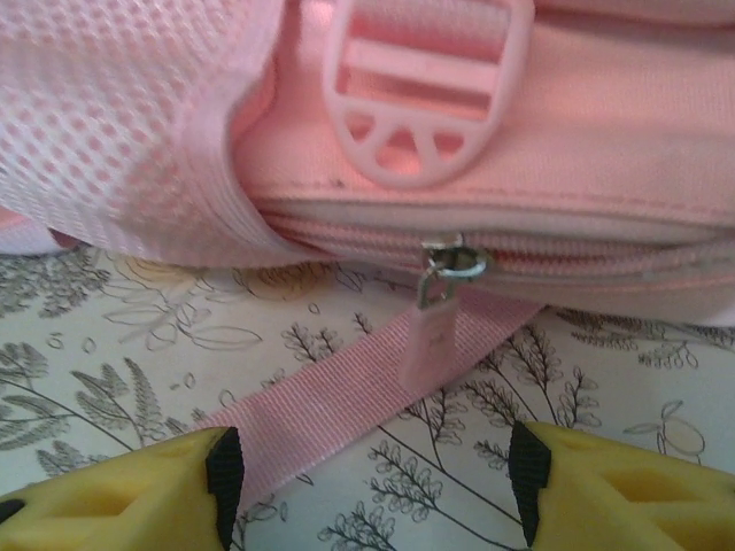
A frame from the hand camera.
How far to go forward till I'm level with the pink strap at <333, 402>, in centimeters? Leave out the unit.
2.2
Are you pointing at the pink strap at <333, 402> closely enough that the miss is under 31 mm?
Yes.
